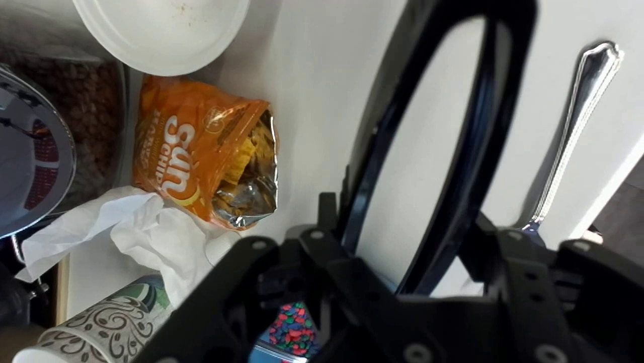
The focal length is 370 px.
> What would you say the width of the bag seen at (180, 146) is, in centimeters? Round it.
~12 centimeters.
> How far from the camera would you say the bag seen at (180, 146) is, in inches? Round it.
~11 inches.
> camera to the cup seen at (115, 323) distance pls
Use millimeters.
~338 millimeters.
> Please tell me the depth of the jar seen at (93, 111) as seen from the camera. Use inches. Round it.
~11 inches.
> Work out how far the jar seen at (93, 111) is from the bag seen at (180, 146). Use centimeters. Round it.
~8 centimeters.
